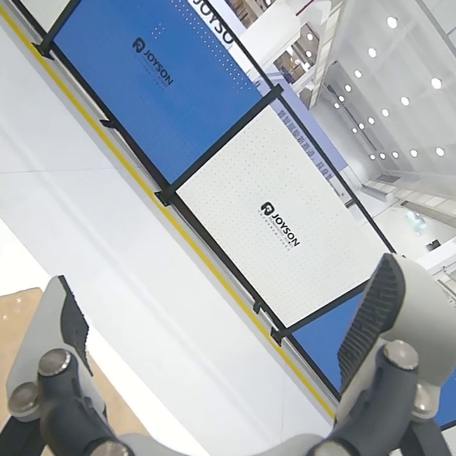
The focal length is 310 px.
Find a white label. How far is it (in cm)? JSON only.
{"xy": [261, 199], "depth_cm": 221.0}
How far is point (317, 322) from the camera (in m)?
2.413
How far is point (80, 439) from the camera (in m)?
0.066
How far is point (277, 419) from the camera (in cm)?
182.7
